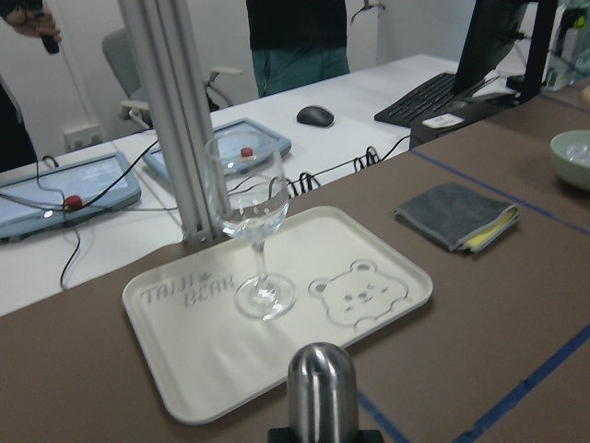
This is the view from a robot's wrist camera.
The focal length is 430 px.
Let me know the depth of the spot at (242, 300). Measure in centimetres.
48.9 cm
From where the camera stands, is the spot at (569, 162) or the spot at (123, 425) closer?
The spot at (123, 425)
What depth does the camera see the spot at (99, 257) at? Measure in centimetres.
74.3 cm
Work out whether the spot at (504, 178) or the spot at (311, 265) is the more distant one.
The spot at (504, 178)
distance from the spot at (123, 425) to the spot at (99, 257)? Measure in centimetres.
43.1 cm
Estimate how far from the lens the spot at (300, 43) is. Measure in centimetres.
143.9 cm
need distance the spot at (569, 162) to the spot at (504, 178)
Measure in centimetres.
9.2 cm
